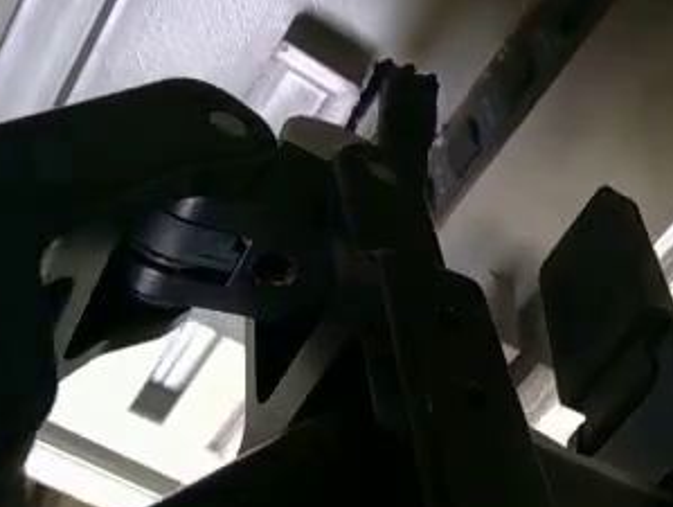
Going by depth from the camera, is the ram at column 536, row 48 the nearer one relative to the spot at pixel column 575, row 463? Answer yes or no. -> no
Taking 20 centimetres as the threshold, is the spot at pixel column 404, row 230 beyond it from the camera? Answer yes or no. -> no
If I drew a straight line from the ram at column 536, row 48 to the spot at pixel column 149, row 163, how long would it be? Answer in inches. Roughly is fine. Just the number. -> 3
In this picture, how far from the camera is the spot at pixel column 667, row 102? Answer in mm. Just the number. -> 169
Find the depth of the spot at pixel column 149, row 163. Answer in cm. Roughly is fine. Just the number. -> 10
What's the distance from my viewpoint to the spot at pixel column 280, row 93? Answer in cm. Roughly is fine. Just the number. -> 17
